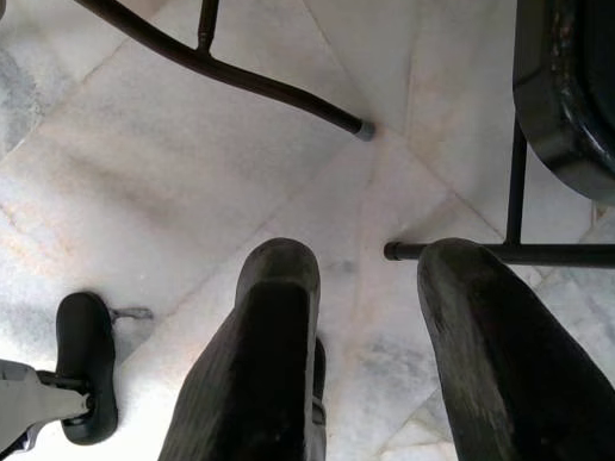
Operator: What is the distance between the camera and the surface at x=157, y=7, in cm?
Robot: Somewhere near 63.3 centimetres.
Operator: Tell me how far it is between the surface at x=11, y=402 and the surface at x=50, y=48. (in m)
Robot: 0.453 metres or so.
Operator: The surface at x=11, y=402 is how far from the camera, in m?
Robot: It's about 0.413 metres away.
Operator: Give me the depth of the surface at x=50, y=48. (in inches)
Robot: It's roughly 25.0 inches from the lens.
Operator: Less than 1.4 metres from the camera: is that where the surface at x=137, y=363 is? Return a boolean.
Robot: True
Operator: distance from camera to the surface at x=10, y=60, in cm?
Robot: Approximately 63.6 centimetres.
